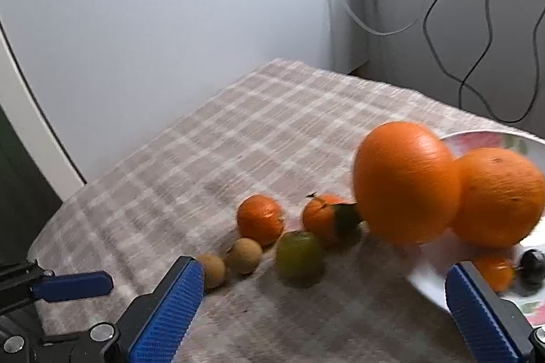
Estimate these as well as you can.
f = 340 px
Operator: How wide is the green fruit at (x=299, y=255), for grasping purposes? (in mm) Digits only.
Robot: 33
Operator: width of the orange at (x=404, y=172)? (in mm) Digits only.
Robot: 60
Operator: Find the depth of the orange at (x=404, y=172). (in mm) Digits only.
Robot: 173
